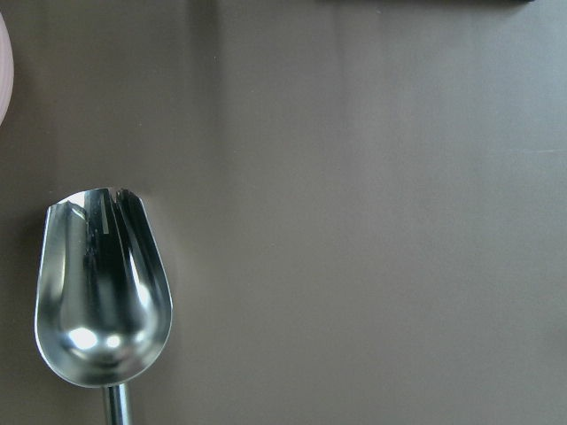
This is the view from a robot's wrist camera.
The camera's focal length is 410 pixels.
camera to the point at (454, 60) distance pls
=> 370 millimetres
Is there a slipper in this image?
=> no
In this picture, how far from the camera is the point at (344, 315)?
=> 365 millimetres
Find the scoop. Give the pixel, then the depth in millimeters.
=> (103, 283), 310 millimetres
